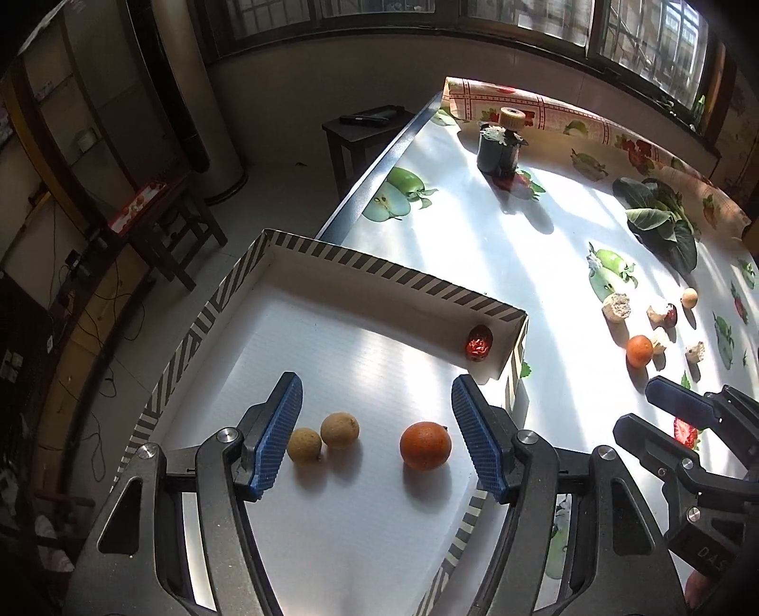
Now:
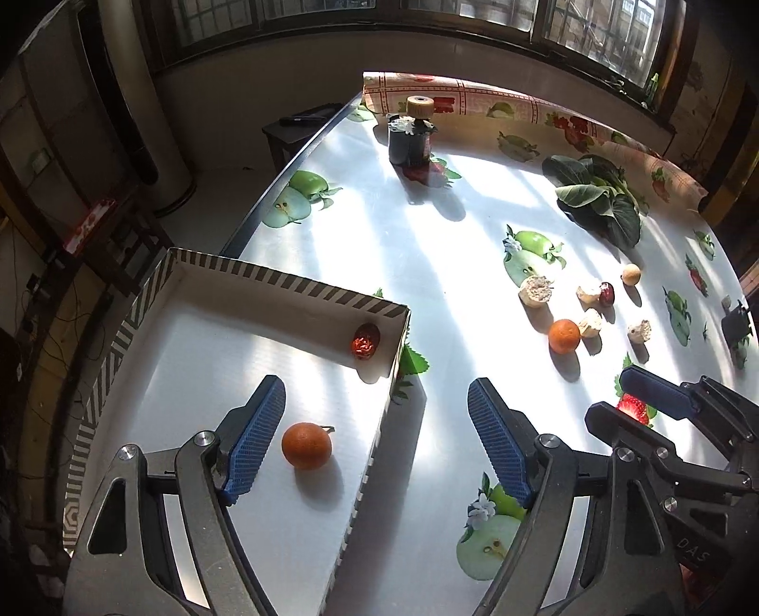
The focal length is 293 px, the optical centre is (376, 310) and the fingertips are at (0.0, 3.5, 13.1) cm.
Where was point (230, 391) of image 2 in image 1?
[332, 385]
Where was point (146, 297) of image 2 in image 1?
[234, 279]
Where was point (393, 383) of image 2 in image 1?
[508, 386]
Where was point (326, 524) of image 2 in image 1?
[431, 526]
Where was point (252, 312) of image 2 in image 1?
[354, 303]
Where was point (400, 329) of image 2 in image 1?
[514, 333]
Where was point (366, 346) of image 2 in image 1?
[482, 348]
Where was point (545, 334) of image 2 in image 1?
[623, 348]
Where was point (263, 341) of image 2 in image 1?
[369, 335]
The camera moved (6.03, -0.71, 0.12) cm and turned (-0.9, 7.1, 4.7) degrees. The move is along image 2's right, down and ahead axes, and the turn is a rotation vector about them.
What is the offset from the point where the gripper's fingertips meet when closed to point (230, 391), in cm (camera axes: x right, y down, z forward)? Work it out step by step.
Match in image 1: (332, 385)
Lens distortion: too large to triangulate
Estimated depth ≈ 19.8 cm
Right of the camera ≈ -11.1 cm
Down from the camera ≈ 6.2 cm
From the fingertips = (right, down, depth) − fingertips = (-11.1, 6.2, 19.8) − (0.0, 3.5, 13.1) = (-11.1, 2.7, 6.7) cm
Would the fingertips close on that exact spot? no
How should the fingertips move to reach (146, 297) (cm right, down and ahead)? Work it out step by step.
Match in image 1: (234, 279)
Lens distortion: too large to triangulate
Estimated depth ≈ 19.9 cm
Right of the camera ≈ -20.2 cm
Down from the camera ≈ -1.1 cm
From the fingertips = (right, down, depth) − fingertips = (-20.2, -1.1, 19.9) − (0.0, 3.5, 13.1) = (-20.2, -4.6, 6.8) cm
Would the fingertips close on that exact spot? no
